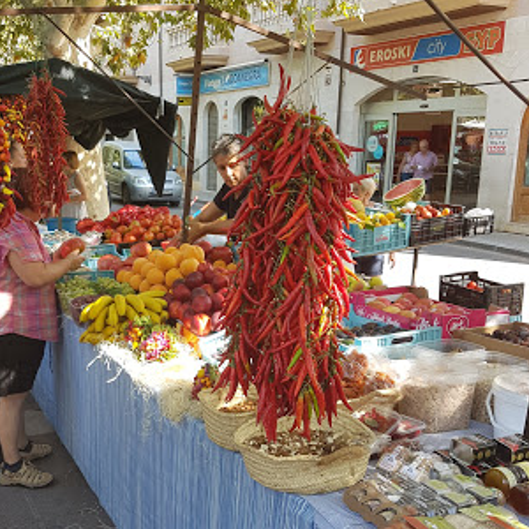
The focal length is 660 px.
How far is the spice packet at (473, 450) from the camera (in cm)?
223.8
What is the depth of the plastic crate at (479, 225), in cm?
621.9
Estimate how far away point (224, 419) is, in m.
2.295
